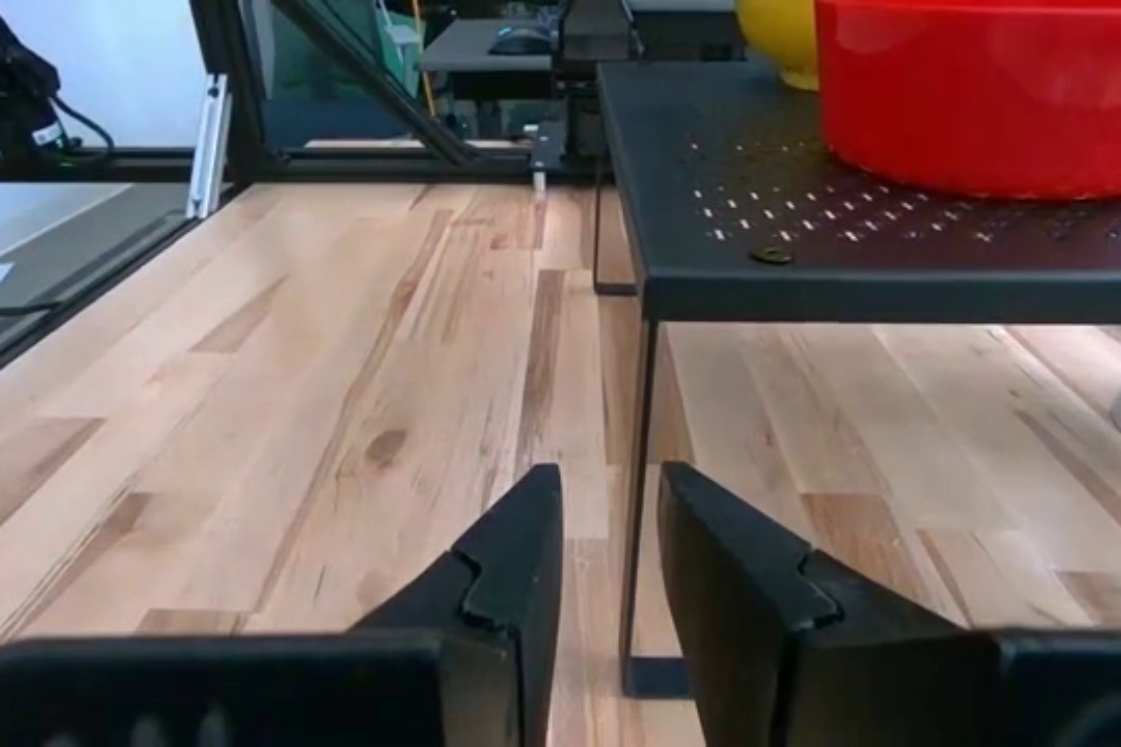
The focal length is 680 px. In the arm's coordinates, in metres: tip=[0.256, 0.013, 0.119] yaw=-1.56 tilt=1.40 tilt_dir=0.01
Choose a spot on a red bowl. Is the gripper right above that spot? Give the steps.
Red bowl: pixel (999, 96)
Where the gripper would land: below the picture
Error right in the picture ≈ 0.107 m
Error up in the picture ≈ 0.103 m
Picture right, in the arm's axes = (cos(yaw), sin(yaw)) = (cos(-1.56), sin(-1.56)) = (0.011, -1.000)
Picture up, in the arm's axes = (-sin(yaw), cos(yaw)) = (1.000, 0.011)
Move = error right × picture right + error up × picture up = 0.107 × (0.011, -1.000) + 0.103 × (1.000, 0.011) = (0.104, -0.106) m
New position = tip + move = (0.256, 0.013) + (0.104, -0.106) = (0.360, -0.093) m
Distance to move = √(0.104² + (-0.106)²) = 0.148 m
Lined up (within 0.02 m)? 0.148 ≥ 0.02, so no
